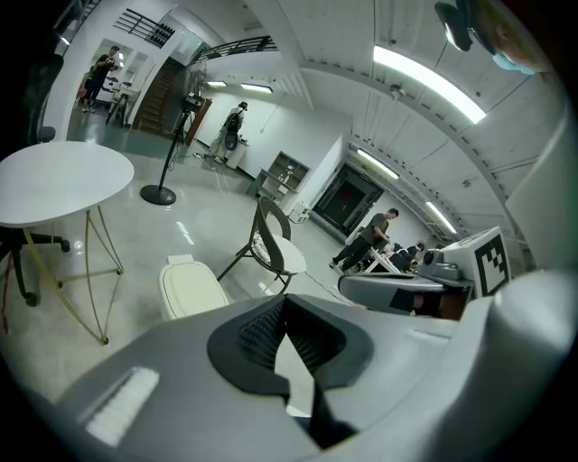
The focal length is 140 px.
How far does the camera sit from the spot at pixel column 275, row 207? Estimated at 1.08 m.
I want to know how far the spot at pixel column 340, row 272 is from the camera. Maybe 2.52 m.
Camera-to-spot at pixel column 176, row 200 range? That's 1.29 m.
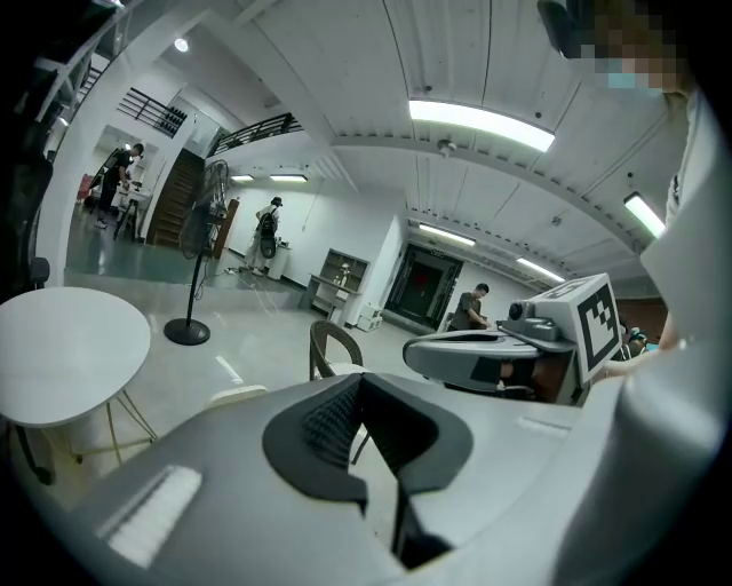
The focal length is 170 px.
How far does the camera sit from the spot at pixel column 384, row 200? Estimated at 3.08 m.
I want to know how far the spot at pixel column 374, row 259 is from the camera. Maybe 3.06 m.
Camera-to-spot at pixel column 336, row 287 range? That's 2.86 m.
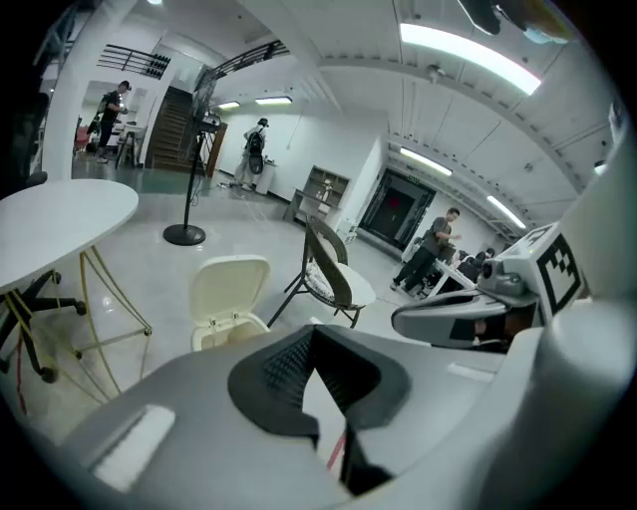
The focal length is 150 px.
How far does the camera sit from the spot at pixel column 292, row 259? Estimated at 1.74 m.
I want to know how far the spot at pixel column 198, row 250 is from the camera. Maybe 1.10 m.
Camera-to-spot at pixel column 420, row 270 range? That's 2.18 m.
